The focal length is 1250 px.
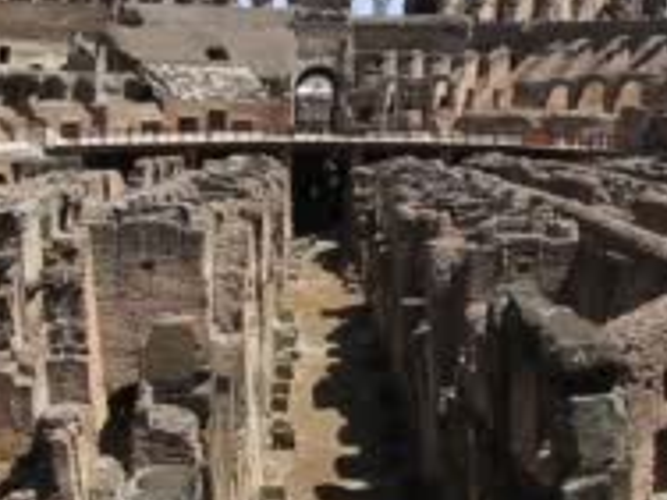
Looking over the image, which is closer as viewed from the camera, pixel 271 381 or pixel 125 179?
pixel 271 381

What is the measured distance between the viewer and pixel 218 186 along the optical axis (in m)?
25.1

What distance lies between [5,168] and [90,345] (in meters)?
20.9

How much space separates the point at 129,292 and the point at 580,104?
37.4 m

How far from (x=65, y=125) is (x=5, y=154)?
773cm

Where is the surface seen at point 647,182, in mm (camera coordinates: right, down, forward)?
(7189, -1559, 27984)

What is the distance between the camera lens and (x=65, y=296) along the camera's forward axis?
15792 millimetres

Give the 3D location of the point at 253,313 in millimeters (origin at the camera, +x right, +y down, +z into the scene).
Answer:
(-1125, 954, 19363)

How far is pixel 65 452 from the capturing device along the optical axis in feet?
42.3

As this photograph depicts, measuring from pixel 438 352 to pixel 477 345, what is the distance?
294cm

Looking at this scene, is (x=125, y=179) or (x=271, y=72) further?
(x=271, y=72)

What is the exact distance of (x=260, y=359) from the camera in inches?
760

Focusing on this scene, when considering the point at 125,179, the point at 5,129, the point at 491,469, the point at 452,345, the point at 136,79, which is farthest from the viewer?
the point at 136,79

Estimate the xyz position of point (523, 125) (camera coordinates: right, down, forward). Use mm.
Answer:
(7339, -4817, 47860)

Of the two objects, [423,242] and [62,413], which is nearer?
[62,413]

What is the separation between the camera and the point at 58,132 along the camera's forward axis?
4613 centimetres

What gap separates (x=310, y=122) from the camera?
5672cm

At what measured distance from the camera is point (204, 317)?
53.1 ft

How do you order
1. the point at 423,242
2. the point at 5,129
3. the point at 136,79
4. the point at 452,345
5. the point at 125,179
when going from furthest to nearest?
1. the point at 136,79
2. the point at 5,129
3. the point at 125,179
4. the point at 423,242
5. the point at 452,345

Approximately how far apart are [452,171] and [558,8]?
33226mm

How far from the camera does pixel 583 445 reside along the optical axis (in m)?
9.01

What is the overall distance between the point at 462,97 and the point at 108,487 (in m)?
45.4

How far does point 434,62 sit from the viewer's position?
189ft
